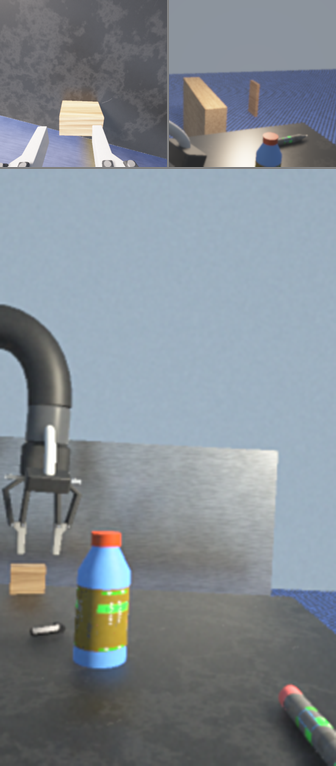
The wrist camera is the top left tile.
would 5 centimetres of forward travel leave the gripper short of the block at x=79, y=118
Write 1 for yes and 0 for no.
0
